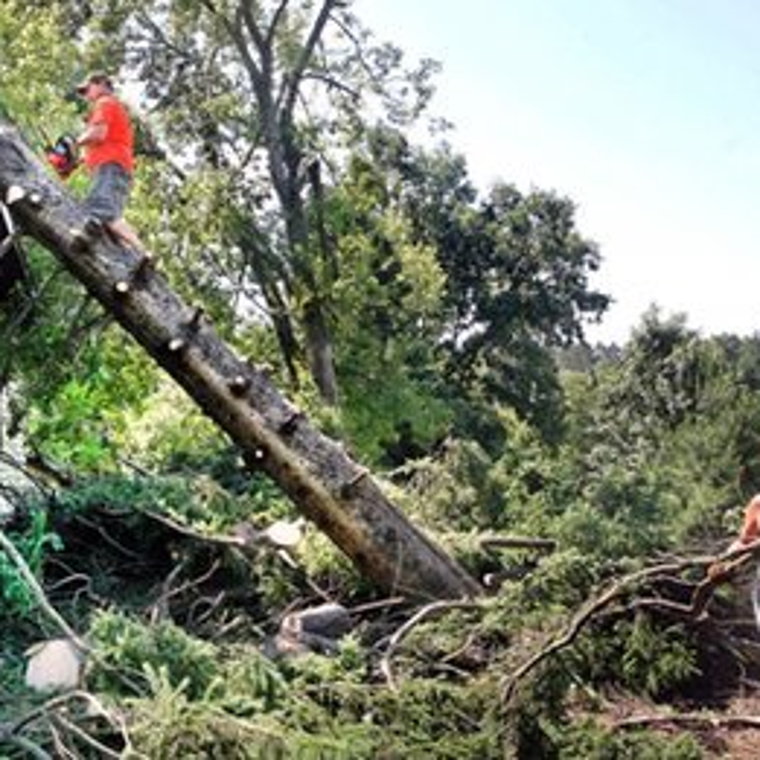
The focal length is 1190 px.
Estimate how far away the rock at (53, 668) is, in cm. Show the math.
Opposite edges: (25, 666), (82, 666)
Physical span ≈ 30.6 cm
Apparent span = 82 − 25 = 57 px
Depth = focal length × physical span ÷ apparent span = 1190 × 30.6 ÷ 57 = 638.8 cm
